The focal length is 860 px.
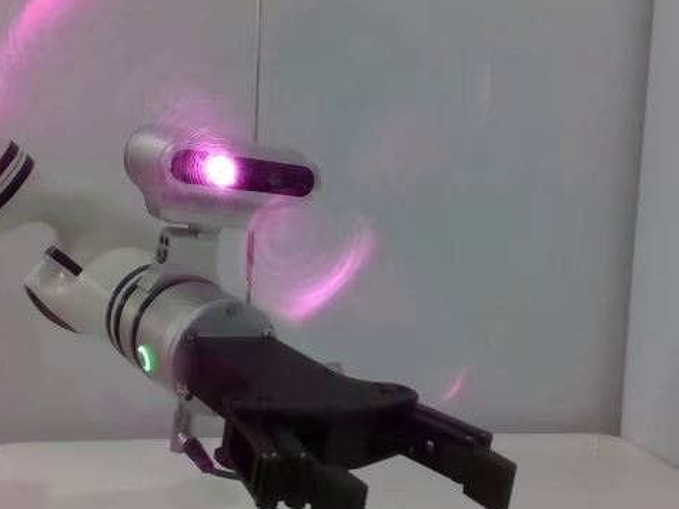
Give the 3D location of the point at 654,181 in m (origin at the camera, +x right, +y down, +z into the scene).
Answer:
(0.291, -0.067, 0.805)

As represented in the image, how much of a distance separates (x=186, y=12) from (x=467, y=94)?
0.26 metres

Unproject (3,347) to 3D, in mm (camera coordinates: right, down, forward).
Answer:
(-287, 79, 742)

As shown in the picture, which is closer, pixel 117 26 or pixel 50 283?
pixel 50 283

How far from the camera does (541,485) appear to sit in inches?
28.68

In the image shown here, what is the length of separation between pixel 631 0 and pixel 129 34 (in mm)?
450

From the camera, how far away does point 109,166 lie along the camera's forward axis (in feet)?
2.41

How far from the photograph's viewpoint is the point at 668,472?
775 mm

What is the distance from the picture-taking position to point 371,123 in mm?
770

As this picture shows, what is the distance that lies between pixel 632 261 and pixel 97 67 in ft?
1.72

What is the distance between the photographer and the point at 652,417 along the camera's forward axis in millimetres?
814

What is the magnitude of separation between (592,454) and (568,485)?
0.310 ft

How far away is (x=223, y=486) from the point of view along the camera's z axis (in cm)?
67.2

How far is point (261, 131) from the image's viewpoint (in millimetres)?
753

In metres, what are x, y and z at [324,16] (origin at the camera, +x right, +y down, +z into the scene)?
(-0.013, -0.205, 0.744)

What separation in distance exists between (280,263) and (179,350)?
37.2 cm

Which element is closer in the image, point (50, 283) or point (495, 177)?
point (50, 283)

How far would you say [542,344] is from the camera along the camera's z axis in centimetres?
84.2

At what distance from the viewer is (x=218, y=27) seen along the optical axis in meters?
0.73

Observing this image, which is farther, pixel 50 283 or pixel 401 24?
pixel 401 24

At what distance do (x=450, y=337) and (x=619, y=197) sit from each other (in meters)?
0.21
